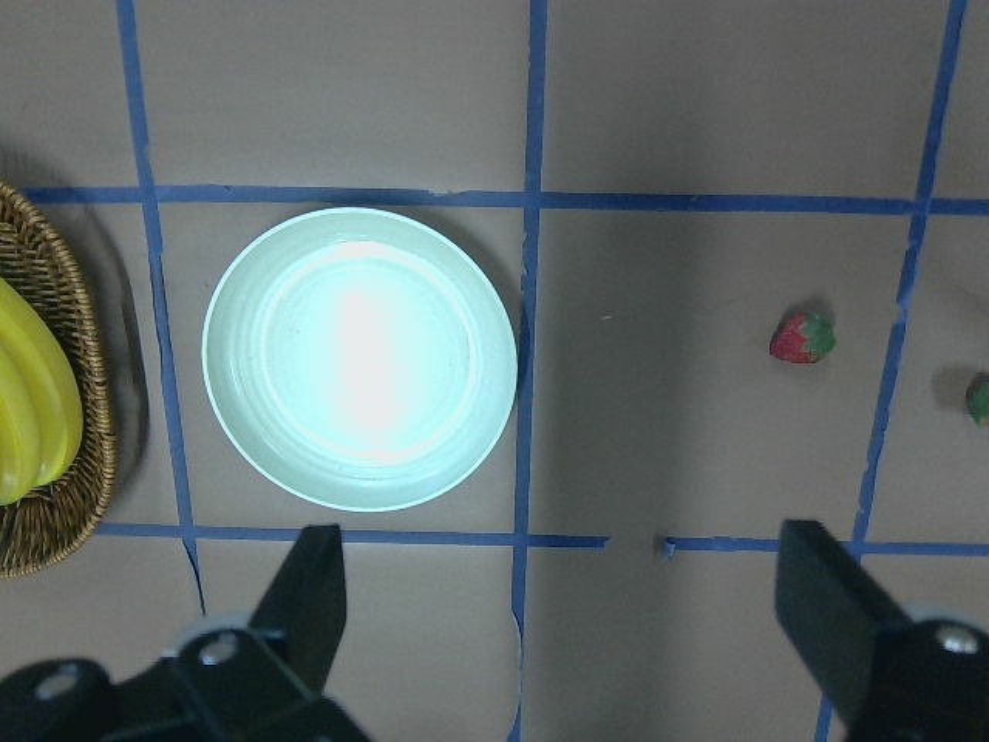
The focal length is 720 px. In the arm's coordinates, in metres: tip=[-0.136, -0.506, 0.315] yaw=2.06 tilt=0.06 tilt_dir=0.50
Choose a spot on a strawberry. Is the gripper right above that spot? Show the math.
Strawberry: pixel (805, 336)
Where the gripper would land: (535, 299)
Error right in the picture ≈ 0.163 m
Error up in the picture ≈ -0.019 m
Picture right, in the arm's axes = (cos(yaw), sin(yaw)) = (cos(2.06), sin(2.06)) = (-0.470, 0.883)
Picture up, in the arm's axes = (-sin(yaw), cos(yaw)) = (-0.883, -0.470)
Move = error right × picture right + error up × picture up = 0.163 × (-0.470, 0.883) + (-0.019) × (-0.883, -0.470) = (-0.060, 0.153) m
Goal = tip + move = (-0.136, -0.506) + (-0.060, 0.153) = (-0.196, -0.353) m
Length of the move = √((-0.060)² + 0.153²) = 0.164 m
Lined up (within 0.02 m)? 0.164 ≥ 0.02, so no
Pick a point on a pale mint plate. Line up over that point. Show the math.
Pale mint plate: pixel (362, 367)
Where the gripper would land: (535, 299)
Error right in the picture ≈ -0.113 m
Error up in the picture ≈ -0.042 m
Picture right, in the arm's axes = (cos(yaw), sin(yaw)) = (cos(2.06), sin(2.06)) = (-0.470, 0.883)
Picture up, in the arm's axes = (-sin(yaw), cos(yaw)) = (-0.883, -0.470)
Move = error right × picture right + error up × picture up = -0.113 × (-0.470, 0.883) + (-0.042) × (-0.883, -0.470) = (0.090, -0.080) m
Goal = tip + move = (-0.136, -0.506) + (0.090, -0.080) = (-0.046, -0.586) m
Length of the move = √(0.090² + (-0.080)²) = 0.120 m
Lined up before moving (within 0.02 m)? 0.120 ≥ 0.02, so no
